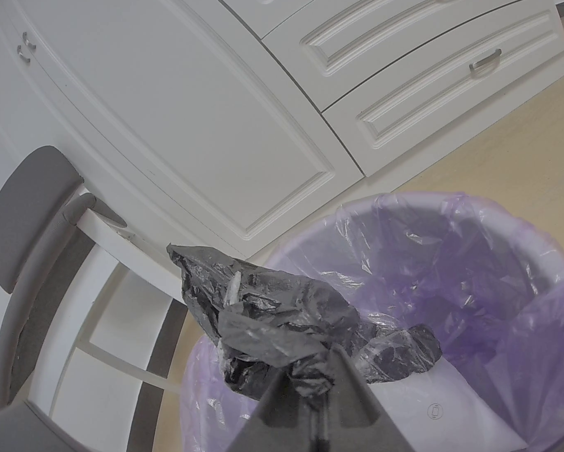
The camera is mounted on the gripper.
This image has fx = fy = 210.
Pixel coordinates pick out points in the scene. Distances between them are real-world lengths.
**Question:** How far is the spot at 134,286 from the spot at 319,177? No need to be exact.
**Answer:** About 37 inches.

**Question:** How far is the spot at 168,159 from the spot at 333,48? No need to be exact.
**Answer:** About 17 inches.

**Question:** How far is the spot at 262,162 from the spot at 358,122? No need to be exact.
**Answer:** About 9 inches.

